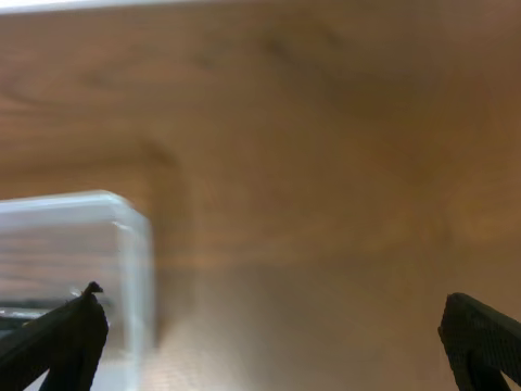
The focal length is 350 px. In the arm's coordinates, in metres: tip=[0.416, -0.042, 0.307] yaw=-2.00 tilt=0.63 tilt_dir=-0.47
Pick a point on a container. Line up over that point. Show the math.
Container: at (21, 250)
Where the gripper would land: (263, 280)
Offset right in the image ≈ -0.279 m
Offset up in the image ≈ 0.032 m
Image right, in the arm's axes = (cos(yaw), sin(yaw)) = (cos(-2.00), sin(-2.00)) = (-0.416, -0.909)
Image up, in the arm's axes = (-sin(yaw), cos(yaw)) = (0.909, -0.416)
Move = offset right × image right + offset up × image up = -0.279 × (-0.416, -0.909) + 0.032 × (0.909, -0.416) = (0.145, 0.240) m
Target = tip + move = (0.416, -0.042) + (0.145, 0.240) = (0.561, 0.198) m
Length of the move = √(0.145² + 0.240²) = 0.280 m
Lined up already (within 0.02 m)? 0.280 ≥ 0.02, so no
